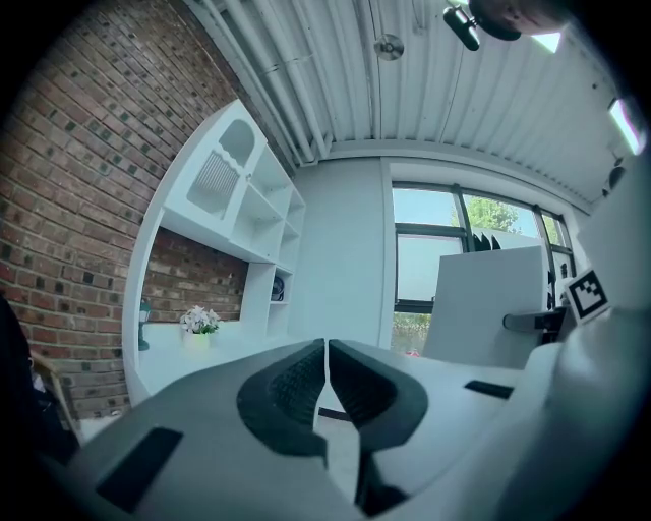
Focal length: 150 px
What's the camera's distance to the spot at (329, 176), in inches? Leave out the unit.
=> 64.6
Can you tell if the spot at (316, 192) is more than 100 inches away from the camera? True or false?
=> False.
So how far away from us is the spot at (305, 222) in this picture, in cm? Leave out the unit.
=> 149.7
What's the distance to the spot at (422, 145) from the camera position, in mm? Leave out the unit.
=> 1376
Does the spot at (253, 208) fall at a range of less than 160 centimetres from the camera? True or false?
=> True.
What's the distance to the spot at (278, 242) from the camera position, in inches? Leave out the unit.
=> 39.6
